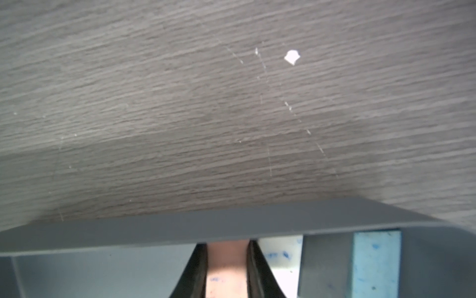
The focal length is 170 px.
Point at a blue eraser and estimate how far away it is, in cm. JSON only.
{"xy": [375, 266], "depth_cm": 8.8}
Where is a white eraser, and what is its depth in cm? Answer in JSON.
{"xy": [279, 258], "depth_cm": 9.4}
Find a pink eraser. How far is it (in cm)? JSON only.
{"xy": [226, 271], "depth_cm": 7.7}
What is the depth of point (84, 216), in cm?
11.5
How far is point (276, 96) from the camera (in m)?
0.096
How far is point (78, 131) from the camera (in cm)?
10.8
